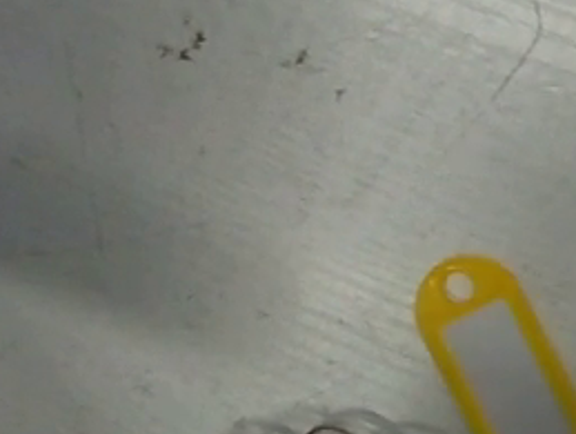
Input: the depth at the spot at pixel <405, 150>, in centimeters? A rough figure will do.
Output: Approx. 16 cm.
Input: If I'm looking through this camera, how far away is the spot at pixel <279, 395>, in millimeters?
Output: Approx. 186 mm.
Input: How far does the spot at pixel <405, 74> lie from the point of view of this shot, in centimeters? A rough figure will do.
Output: Approx. 16 cm.
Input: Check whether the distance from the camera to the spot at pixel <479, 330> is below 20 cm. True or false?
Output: True.
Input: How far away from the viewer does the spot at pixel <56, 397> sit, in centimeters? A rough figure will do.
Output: Approx. 21 cm.
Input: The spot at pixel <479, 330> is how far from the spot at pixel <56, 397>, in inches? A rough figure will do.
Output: Approx. 4 in.
